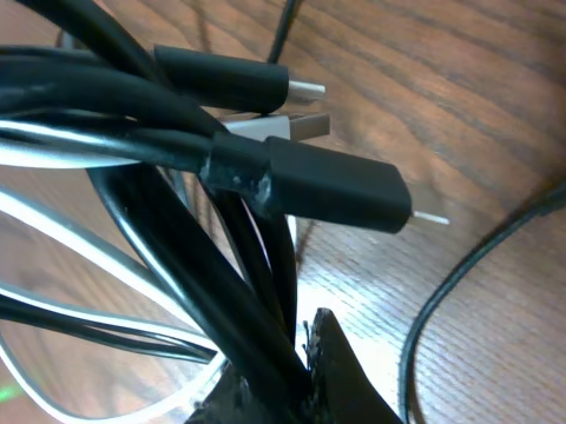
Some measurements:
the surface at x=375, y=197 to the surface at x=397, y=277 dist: 11.3 cm.
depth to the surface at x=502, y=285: 15.5 cm.
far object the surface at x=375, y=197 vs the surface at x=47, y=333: The surface at x=47, y=333.
